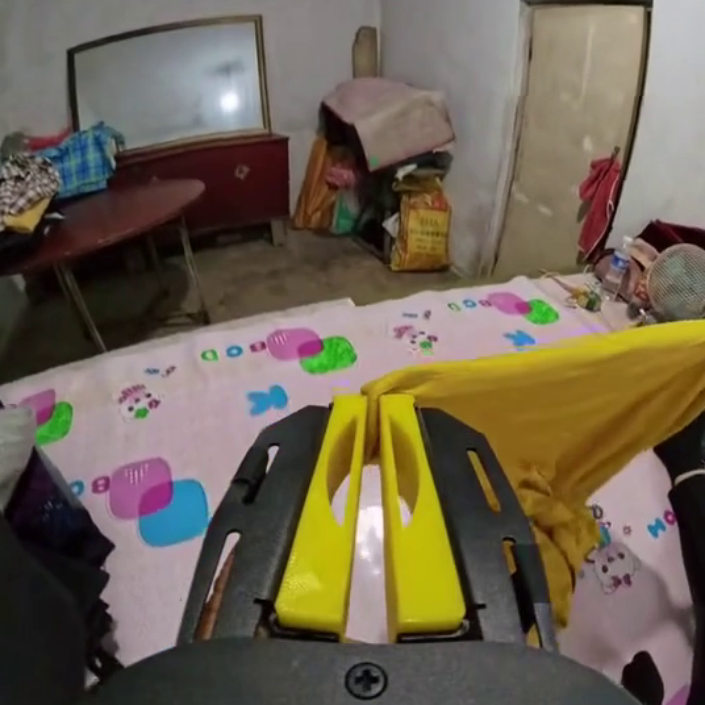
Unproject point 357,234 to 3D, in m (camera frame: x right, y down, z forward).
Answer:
(0.038, -1.006, 3.104)

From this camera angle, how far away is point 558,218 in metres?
1.808

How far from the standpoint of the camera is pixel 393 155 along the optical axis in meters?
2.159

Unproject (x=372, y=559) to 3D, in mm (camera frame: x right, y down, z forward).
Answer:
(29, 285, 462)

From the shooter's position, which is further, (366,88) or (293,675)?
(366,88)

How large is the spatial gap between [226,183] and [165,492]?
2520mm

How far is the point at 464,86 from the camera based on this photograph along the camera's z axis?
202.6cm

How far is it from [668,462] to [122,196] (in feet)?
8.176

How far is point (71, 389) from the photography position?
0.712 meters

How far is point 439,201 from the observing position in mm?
2464

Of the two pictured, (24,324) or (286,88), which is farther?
(286,88)

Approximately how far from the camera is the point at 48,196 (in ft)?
4.008

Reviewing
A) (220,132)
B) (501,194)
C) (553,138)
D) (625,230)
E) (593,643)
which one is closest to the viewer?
(593,643)

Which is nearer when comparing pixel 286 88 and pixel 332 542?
pixel 332 542

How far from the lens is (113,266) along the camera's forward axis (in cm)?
262.1

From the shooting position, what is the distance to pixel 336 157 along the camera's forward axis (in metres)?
2.749

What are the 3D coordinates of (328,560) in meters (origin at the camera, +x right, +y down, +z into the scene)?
(-0.005, 0.042, 0.067)

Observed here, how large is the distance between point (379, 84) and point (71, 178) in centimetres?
220.5

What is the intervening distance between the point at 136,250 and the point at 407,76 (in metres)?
2.472

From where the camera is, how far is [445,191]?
2515 mm

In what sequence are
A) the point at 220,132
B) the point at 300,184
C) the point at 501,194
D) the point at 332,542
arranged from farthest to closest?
the point at 300,184
the point at 220,132
the point at 501,194
the point at 332,542

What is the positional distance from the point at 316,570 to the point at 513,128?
2.429 meters

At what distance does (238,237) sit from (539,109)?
2.428 m
